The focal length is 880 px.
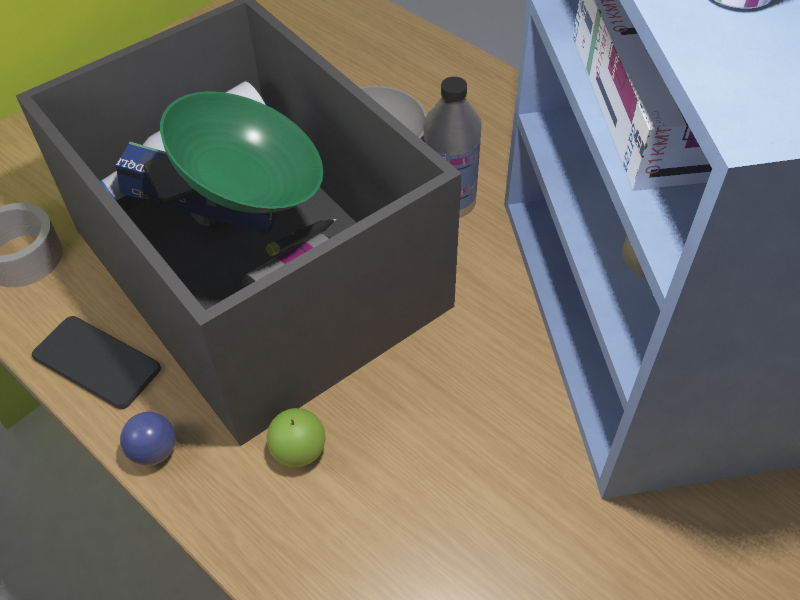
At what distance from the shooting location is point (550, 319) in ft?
3.345

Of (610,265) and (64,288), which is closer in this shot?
(610,265)

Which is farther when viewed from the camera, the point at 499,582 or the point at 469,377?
the point at 469,377

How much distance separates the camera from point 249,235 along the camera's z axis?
1.124 meters

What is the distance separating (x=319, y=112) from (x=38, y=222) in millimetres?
384

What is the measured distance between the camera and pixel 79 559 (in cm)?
155.0

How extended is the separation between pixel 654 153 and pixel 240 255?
574mm

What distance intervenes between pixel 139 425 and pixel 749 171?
2.076 feet

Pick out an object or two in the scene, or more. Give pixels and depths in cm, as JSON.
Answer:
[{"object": "marker", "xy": [298, 236], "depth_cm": 100.4}, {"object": "ball", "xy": [147, 438], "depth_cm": 89.1}]

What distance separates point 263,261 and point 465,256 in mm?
252

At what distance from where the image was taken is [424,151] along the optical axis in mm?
899

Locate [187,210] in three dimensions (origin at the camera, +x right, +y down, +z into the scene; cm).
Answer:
(-24.6, -10.4, 101.9)

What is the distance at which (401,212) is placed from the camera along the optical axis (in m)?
0.855

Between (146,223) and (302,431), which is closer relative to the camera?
(302,431)

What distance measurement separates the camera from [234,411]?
0.891m

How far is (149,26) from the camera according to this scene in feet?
4.735

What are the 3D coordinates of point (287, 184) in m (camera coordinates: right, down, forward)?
(-0.123, -0.126, 0.962)

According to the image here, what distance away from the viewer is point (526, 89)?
98.7 centimetres
